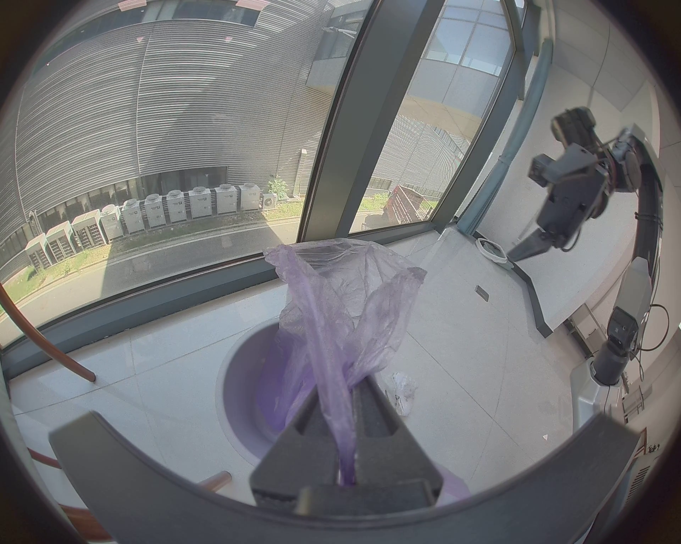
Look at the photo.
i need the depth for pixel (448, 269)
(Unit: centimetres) About 110.9 cm.
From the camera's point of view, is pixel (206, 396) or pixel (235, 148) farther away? Pixel (235, 148).
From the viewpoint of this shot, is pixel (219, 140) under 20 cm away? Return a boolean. False
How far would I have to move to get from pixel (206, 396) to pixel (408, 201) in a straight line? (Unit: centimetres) About 129.1 cm.
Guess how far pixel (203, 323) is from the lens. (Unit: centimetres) About 42.6 cm.
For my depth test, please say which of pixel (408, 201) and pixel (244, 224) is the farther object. Pixel (408, 201).
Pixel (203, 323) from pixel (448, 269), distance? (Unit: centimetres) About 129.6 cm.
